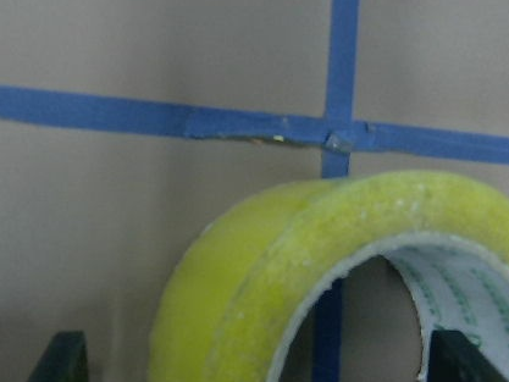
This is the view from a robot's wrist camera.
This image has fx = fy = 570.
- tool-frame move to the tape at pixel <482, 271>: Right 5.8 centimeters, up 2.4 centimeters and back 0.6 centimeters
